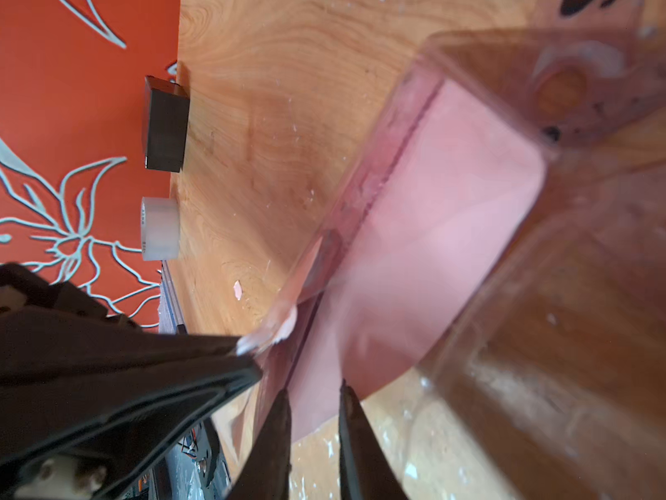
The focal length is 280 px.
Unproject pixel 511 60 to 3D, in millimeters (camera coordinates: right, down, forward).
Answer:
(50, -50, 81)

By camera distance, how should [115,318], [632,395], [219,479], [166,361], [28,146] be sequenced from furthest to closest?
[28,146], [219,479], [115,318], [166,361], [632,395]

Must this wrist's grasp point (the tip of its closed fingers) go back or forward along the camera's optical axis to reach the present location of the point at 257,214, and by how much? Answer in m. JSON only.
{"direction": "forward", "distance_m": 0.113}

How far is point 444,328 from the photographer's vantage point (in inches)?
3.91

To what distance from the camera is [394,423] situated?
117 mm

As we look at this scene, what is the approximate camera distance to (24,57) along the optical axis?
13.63 inches

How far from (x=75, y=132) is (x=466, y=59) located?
22.11 inches

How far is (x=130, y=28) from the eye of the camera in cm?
39.6

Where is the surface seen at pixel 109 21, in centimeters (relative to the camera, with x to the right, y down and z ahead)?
(-32.7, -31.0, 38.0)

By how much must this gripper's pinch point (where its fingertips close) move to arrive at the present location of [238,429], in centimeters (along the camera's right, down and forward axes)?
(-8.0, 10.2, 15.5)

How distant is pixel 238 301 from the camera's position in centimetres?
24.4

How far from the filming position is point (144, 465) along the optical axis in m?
0.11

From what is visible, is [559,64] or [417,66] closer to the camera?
[559,64]

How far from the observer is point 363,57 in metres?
0.12

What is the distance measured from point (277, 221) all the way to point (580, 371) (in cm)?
15.6

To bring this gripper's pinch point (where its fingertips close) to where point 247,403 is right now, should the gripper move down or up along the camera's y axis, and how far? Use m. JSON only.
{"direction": "down", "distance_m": 0.072}

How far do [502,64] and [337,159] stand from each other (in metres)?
0.07

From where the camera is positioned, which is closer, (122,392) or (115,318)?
(122,392)

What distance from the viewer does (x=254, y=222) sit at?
21.4 centimetres

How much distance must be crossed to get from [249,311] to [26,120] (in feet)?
1.51

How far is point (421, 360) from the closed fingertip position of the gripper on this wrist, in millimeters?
41

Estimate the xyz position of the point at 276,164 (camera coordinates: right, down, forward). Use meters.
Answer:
(-0.038, -0.054, 0.184)

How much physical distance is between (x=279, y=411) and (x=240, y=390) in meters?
0.03

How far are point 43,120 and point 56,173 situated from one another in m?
0.07

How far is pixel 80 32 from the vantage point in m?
0.37

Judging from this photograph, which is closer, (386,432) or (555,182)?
(555,182)

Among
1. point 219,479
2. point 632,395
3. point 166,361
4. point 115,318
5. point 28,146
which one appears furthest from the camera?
point 28,146
